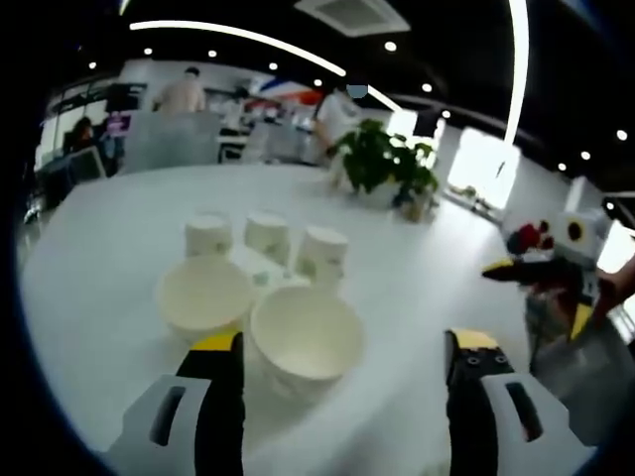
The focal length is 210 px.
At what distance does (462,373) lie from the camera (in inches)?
2.53

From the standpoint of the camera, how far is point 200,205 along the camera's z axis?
1.335 feet

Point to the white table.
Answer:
(119,213)

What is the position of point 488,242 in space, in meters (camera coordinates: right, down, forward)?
(0.726, -0.006, 0.832)

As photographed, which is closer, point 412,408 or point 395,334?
point 412,408

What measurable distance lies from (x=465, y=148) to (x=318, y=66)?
4.242 m

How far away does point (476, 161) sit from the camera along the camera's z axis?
389.8 centimetres

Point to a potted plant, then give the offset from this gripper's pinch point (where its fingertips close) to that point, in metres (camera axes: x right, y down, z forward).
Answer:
(382, 164), offset (0.143, -0.299, 0.495)

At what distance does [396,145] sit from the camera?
603mm

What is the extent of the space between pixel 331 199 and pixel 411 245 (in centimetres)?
30.5

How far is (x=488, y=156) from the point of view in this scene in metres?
3.675

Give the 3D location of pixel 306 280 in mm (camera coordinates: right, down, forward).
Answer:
(-32, 38, 215)

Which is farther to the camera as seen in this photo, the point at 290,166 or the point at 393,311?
the point at 290,166

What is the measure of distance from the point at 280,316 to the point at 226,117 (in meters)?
4.643

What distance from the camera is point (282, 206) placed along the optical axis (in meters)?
0.517

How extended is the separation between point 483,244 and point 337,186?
0.679 metres

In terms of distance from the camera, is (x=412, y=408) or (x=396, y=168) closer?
(x=412, y=408)

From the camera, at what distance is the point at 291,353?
0.102 meters

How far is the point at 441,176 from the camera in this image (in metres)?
4.553
